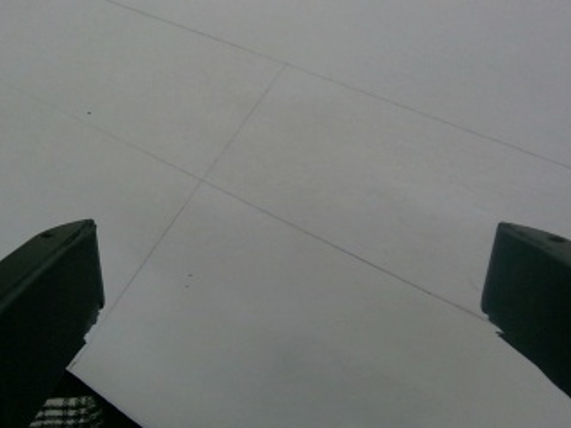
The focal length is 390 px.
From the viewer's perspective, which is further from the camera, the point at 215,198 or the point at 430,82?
the point at 430,82

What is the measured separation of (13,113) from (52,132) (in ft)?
0.111

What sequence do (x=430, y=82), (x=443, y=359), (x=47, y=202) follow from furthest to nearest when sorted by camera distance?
(x=430, y=82) → (x=47, y=202) → (x=443, y=359)

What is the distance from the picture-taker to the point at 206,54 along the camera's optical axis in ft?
0.798

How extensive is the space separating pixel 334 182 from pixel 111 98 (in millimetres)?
145

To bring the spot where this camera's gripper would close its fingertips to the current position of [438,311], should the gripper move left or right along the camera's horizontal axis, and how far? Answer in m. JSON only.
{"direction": "right", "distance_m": 0.068}

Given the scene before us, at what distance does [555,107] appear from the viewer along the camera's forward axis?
0.224m

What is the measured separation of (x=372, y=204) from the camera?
7.86 inches

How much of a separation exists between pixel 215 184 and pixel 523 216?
0.506ft

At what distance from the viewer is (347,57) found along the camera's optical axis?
241 mm

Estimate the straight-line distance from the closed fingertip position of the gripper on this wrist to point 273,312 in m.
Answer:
0.075

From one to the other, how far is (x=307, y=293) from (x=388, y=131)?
10.1 centimetres

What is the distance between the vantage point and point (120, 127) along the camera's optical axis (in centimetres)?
22.1

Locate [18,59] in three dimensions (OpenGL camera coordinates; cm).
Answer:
(-17.9, 10.4, -24.5)

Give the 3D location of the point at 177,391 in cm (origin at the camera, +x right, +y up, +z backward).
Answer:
(-4.7, -7.7, -16.4)

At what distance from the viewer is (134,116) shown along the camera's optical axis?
224 millimetres

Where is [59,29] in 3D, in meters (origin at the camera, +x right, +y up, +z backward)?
(-0.157, 0.129, -0.256)

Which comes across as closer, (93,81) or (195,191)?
(195,191)

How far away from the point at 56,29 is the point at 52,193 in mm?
133

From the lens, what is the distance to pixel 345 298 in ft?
0.591

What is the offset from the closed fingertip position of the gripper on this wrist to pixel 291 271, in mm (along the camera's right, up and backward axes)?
(3, -21, -72)

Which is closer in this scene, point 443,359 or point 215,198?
point 443,359

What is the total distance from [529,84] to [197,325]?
0.225 meters

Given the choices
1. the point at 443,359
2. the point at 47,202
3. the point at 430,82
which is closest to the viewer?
the point at 443,359

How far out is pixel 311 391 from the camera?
16.4cm

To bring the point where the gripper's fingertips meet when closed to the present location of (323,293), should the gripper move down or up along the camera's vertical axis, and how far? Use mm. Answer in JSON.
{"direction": "down", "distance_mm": 30}

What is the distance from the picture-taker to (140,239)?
0.192 meters
